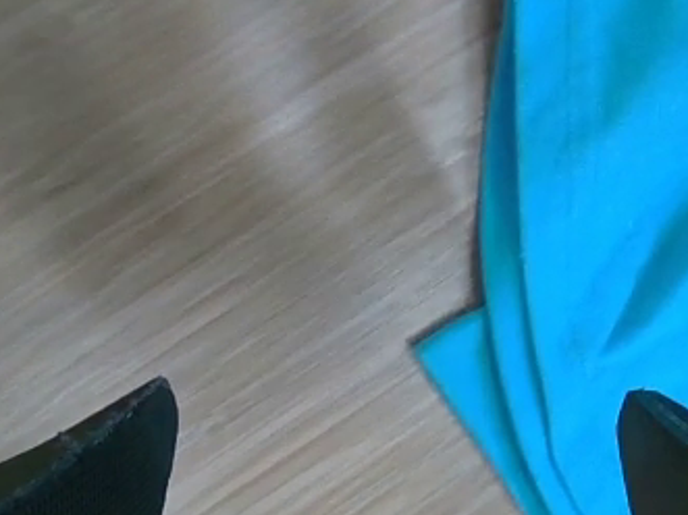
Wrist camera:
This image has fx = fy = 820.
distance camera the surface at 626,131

18.8 centimetres

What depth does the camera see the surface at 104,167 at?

18.0 centimetres

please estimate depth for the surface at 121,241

18.6 centimetres

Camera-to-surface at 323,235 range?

19.4 centimetres

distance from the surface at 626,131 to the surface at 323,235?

7.5 centimetres

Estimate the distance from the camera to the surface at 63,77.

17.3 centimetres

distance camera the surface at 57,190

18.0 centimetres

